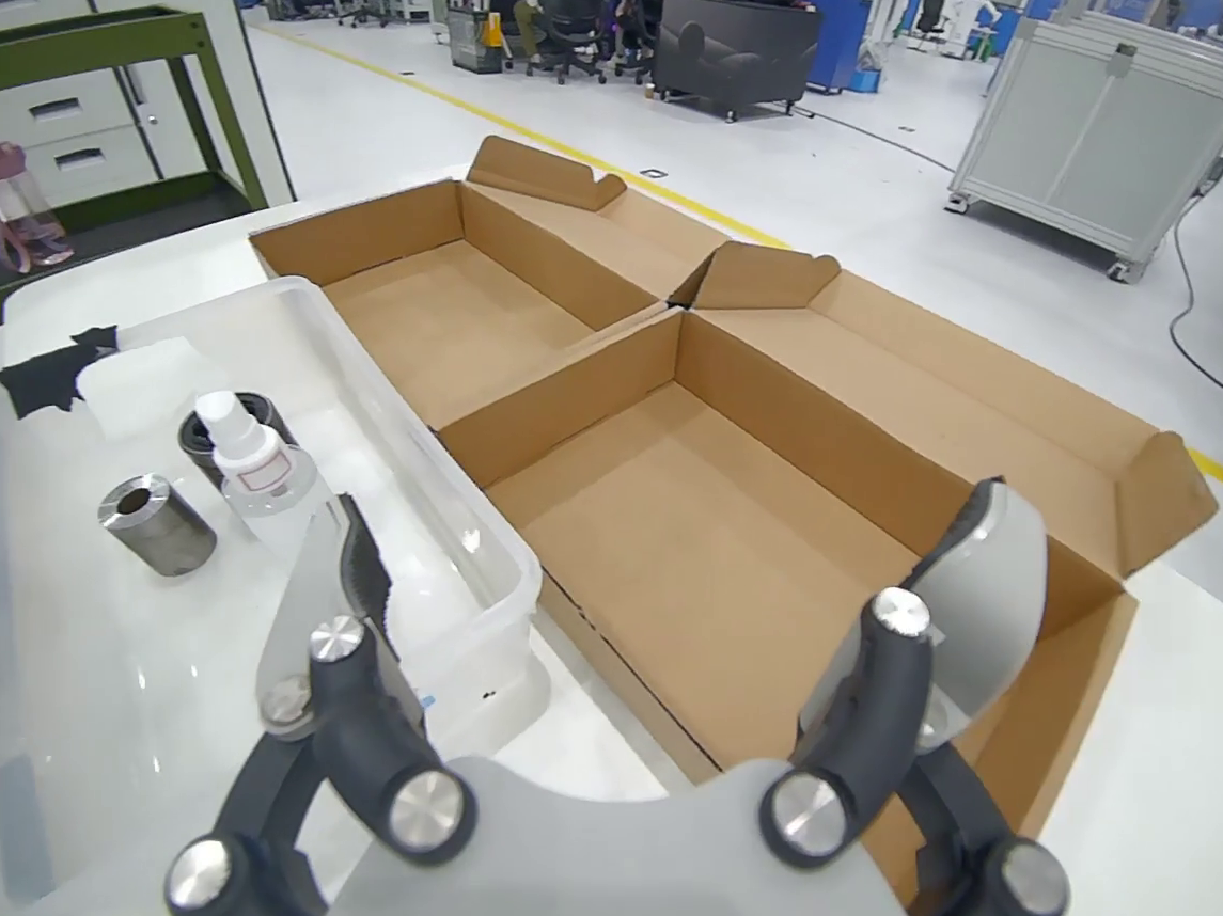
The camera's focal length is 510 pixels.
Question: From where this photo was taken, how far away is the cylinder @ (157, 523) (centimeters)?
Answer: 27.4 centimeters.

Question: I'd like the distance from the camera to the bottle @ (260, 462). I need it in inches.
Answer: 8.6 inches.

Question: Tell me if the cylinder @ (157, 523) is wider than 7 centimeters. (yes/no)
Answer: No.

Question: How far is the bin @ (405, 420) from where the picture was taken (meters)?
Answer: 0.262 meters.

